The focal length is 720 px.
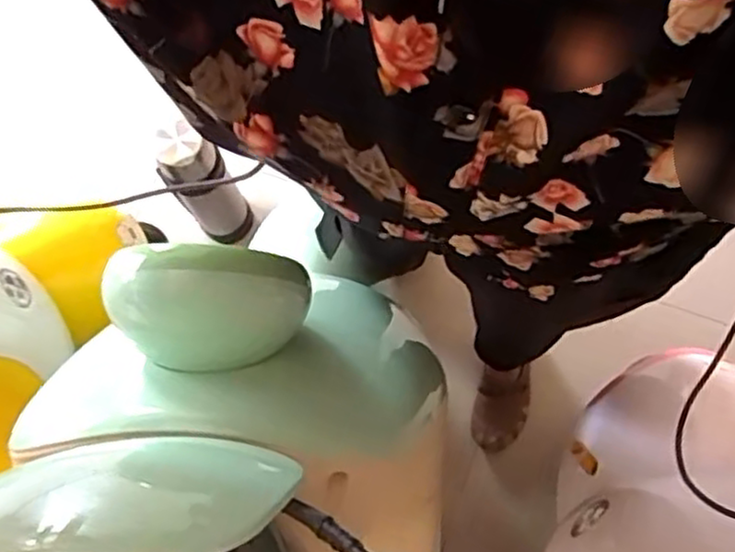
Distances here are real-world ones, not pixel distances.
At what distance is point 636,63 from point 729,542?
0.704 m

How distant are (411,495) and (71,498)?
601 mm

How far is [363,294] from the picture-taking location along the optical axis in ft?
2.724

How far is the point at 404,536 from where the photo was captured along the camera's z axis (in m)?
0.906

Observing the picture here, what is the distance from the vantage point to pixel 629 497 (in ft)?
2.621

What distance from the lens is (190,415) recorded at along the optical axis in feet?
1.628

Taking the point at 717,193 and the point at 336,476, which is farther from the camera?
the point at 336,476

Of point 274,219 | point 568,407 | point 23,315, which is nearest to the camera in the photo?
point 23,315

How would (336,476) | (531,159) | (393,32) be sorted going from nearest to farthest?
(393,32), (531,159), (336,476)

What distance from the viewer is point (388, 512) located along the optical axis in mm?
908

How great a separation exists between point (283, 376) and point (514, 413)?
884 mm

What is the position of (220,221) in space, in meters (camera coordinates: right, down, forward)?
(-0.293, -0.108, 1.433)

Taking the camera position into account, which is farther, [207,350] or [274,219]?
[274,219]

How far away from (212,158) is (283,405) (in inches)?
31.05

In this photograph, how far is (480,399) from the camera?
4.376 feet

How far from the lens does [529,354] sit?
3.645ft

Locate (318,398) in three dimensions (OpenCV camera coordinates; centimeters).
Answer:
(-3.5, 8.8, 51.7)

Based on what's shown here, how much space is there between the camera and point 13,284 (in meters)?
0.868

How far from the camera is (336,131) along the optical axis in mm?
305

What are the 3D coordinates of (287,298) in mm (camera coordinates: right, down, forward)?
(-58, 16, 523)

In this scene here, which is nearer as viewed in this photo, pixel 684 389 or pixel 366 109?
pixel 366 109

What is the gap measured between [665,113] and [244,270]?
0.336 meters

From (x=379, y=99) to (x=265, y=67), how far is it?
51 millimetres
